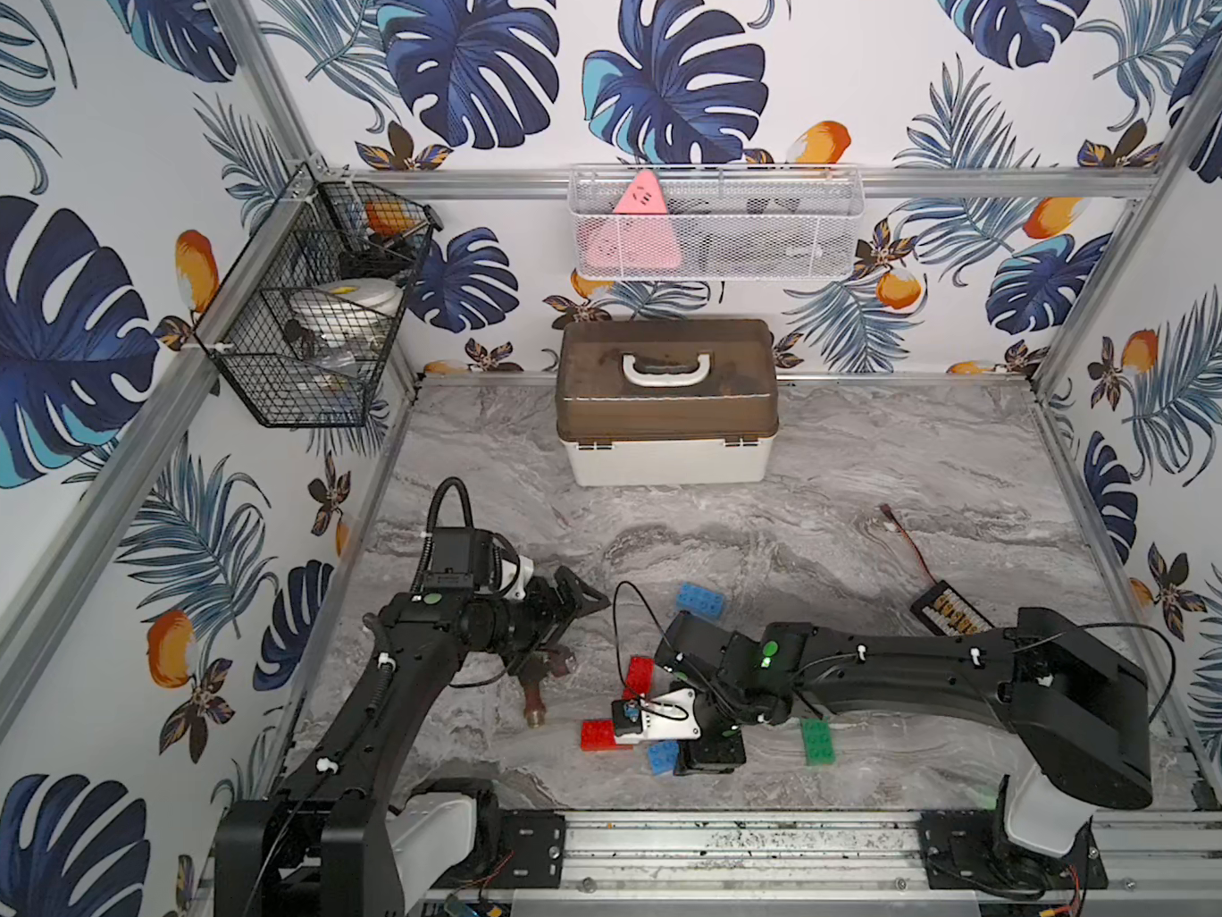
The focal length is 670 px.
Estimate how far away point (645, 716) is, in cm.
69.0
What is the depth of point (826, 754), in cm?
81.8
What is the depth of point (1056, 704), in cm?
44.5
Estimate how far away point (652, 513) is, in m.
1.062
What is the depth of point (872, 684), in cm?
53.2
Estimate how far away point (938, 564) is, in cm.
100.2
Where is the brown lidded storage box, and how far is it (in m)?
(703, 409), 0.958 m
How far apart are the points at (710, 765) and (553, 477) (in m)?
0.549
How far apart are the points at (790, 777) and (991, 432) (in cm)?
69.3
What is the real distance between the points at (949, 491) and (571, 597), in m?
0.655
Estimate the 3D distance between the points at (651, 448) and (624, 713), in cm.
39.3
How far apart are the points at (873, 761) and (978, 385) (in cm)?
73.9
